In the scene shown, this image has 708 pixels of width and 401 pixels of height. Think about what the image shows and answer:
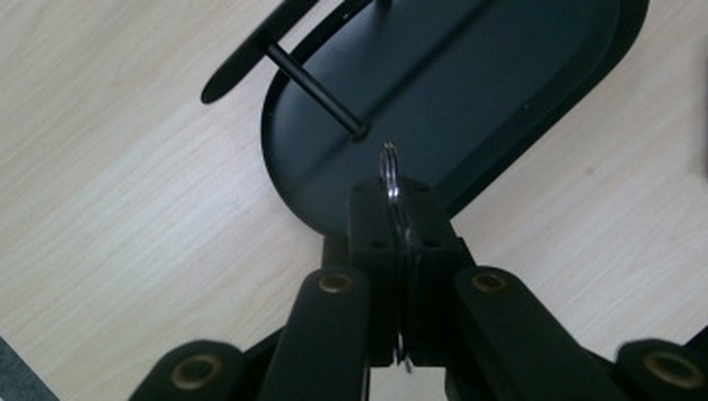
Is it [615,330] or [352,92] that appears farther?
[615,330]

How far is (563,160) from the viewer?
31.9cm

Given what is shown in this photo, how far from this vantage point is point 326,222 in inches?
12.32

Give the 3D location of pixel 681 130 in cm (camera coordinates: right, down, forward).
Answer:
(24.3, -5.2, 32.1)

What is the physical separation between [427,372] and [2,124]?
1.158ft

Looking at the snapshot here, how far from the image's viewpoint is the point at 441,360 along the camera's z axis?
0.282ft

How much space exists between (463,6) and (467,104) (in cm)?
6.9

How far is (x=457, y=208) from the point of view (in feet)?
1.03

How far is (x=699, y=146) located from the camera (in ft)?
1.06

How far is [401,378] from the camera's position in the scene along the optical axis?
0.33m

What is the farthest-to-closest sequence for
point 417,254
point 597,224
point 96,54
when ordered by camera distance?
point 597,224 → point 96,54 → point 417,254

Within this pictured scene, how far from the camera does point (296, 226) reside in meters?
0.31

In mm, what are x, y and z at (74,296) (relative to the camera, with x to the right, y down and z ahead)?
(-201, 69, 308)

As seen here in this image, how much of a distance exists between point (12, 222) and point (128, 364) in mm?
130

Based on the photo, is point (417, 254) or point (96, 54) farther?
point (96, 54)

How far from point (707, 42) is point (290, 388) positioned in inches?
15.82

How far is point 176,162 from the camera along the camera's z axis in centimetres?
30.5

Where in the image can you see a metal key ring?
(387, 162)
